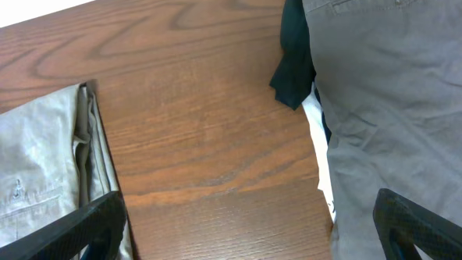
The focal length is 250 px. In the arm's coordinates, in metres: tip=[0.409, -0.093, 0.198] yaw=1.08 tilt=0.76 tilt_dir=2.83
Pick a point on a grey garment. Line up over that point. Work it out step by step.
Grey garment: pixel (406, 96)
Spot straight below the gripper: (277, 204)
Error right in the image ≈ 0.138 m
Error up in the image ≈ 0.108 m
Image right, in the arm's axes = (cos(yaw), sin(yaw)) = (cos(1.08), sin(1.08)) = (0.471, 0.882)
Image up, in the arm's axes = (-sin(yaw), cos(yaw)) = (-0.882, 0.471)
Move = error right × image right + error up × image up = 0.138 × (0.471, 0.882) + 0.108 × (-0.882, 0.471) = (-0.030, 0.173) m
New position = tip + move = (0.409, -0.093) + (-0.030, 0.173) = (0.379, 0.080) m
Distance to move = √((-0.030)² + 0.173²) = 0.176 m
Lined up already (within 0.02 m)? 0.176 ≥ 0.02, so no
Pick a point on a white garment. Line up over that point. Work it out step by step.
White garment: pixel (317, 127)
Spot straight below the gripper: (277, 204)
Error right in the image ≈ 0.049 m
Error up in the image ≈ 0.085 m
Image right, in the arm's axes = (cos(yaw), sin(yaw)) = (cos(1.08), sin(1.08)) = (0.471, 0.882)
Image up, in the arm's axes = (-sin(yaw), cos(yaw)) = (-0.882, 0.471)
Move = error right × image right + error up × image up = 0.049 × (0.471, 0.882) + 0.085 × (-0.882, 0.471) = (-0.052, 0.083) m
New position = tip + move = (0.409, -0.093) + (-0.052, 0.083) = (0.357, -0.010) m
Distance to move = √((-0.052)² + 0.083²) = 0.098 m
Lined up already (within 0.02 m)? 0.098 ≥ 0.02, so no
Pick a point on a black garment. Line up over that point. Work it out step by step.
Black garment: pixel (293, 57)
Spot straight below the gripper: (277, 204)
Error right in the image ≈ 0.026 m
Error up in the image ≈ 0.174 m
Image right, in the arm's axes = (cos(yaw), sin(yaw)) = (cos(1.08), sin(1.08)) = (0.471, 0.882)
Image up, in the arm's axes = (-sin(yaw), cos(yaw)) = (-0.882, 0.471)
Move = error right × image right + error up × image up = 0.026 × (0.471, 0.882) + 0.174 × (-0.882, 0.471) = (-0.141, 0.105) m
New position = tip + move = (0.409, -0.093) + (-0.141, 0.105) = (0.268, 0.012) m
Distance to move = √((-0.141)² + 0.105²) = 0.176 m
Lined up already (within 0.02 m)? 0.176 ≥ 0.02, so no
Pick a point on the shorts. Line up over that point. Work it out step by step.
Shorts: pixel (39, 158)
Spot straight below the gripper: (277, 204)
Error right in the image ≈ -0.333 m
Error up in the image ≈ 0.055 m
Image right, in the arm's axes = (cos(yaw), sin(yaw)) = (cos(1.08), sin(1.08)) = (0.471, 0.882)
Image up, in the arm's axes = (-sin(yaw), cos(yaw)) = (-0.882, 0.471)
Move = error right × image right + error up × image up = -0.333 × (0.471, 0.882) + 0.055 × (-0.882, 0.471) = (-0.205, -0.268) m
New position = tip + move = (0.409, -0.093) + (-0.205, -0.268) = (0.204, -0.361) m
Distance to move = √((-0.205)² + (-0.268)²) = 0.337 m
Lined up already (within 0.02 m)? 0.337 ≥ 0.02, so no
